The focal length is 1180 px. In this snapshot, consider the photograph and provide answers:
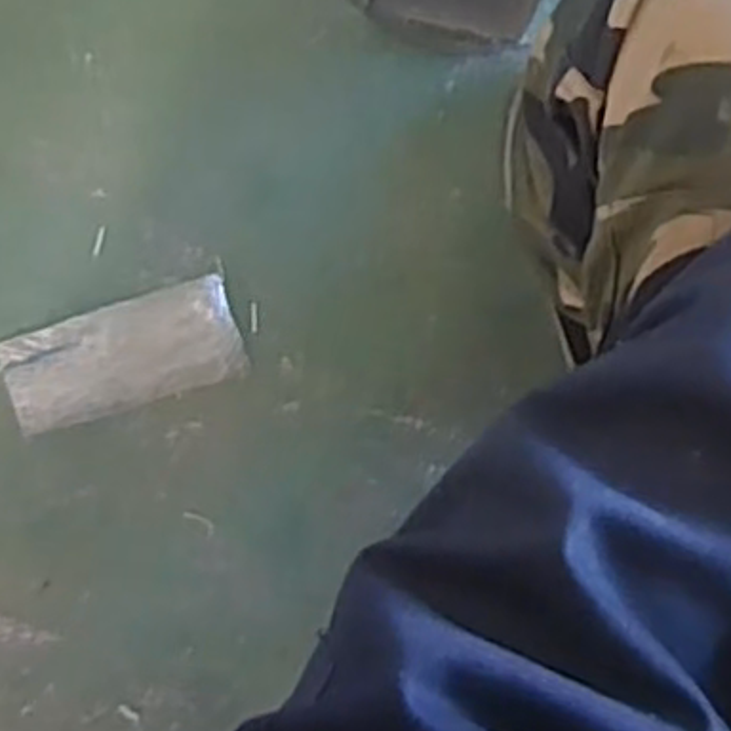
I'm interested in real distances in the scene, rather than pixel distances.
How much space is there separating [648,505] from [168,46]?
0.603 metres

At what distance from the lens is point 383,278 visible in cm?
88.0

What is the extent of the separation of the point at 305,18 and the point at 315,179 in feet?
0.386

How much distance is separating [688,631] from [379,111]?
0.564 m

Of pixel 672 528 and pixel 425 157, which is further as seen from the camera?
pixel 425 157

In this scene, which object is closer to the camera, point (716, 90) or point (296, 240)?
point (716, 90)

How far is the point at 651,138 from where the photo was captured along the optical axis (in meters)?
0.435

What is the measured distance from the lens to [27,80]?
857 millimetres

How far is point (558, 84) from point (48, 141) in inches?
19.85

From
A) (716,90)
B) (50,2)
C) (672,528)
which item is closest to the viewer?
(672,528)

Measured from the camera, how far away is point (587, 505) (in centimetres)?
35.8

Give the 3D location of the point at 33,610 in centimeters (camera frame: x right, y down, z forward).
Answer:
(-24.8, 18.3, 86.7)

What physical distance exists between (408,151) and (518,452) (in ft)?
1.725

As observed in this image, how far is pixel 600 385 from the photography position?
382 mm

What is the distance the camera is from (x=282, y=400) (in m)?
0.868

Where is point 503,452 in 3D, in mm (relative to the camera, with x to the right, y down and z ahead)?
(45, 28, 392)

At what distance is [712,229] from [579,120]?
0.252 ft

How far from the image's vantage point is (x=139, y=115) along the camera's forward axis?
0.863 meters

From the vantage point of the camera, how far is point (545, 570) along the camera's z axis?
0.357m

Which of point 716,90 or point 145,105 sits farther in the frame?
point 145,105

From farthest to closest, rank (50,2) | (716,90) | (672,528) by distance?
(50,2) > (716,90) > (672,528)

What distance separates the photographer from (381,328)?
0.880 metres

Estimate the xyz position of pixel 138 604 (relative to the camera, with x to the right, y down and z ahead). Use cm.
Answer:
(-16.7, 17.6, 85.8)
